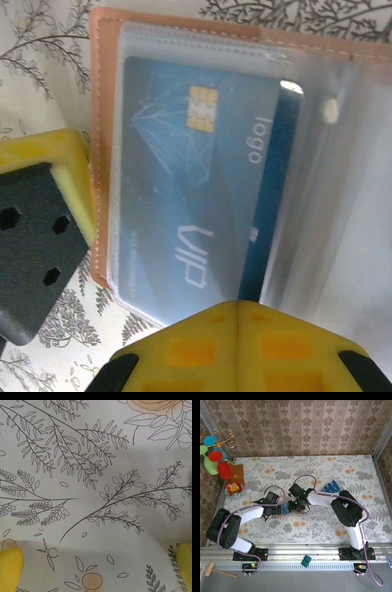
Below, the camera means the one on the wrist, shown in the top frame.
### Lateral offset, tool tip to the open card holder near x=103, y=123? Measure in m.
left: 0.05 m

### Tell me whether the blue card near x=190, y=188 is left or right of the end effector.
left

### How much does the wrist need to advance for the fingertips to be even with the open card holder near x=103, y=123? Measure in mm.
46 mm

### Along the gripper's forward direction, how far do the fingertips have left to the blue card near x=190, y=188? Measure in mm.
14 mm

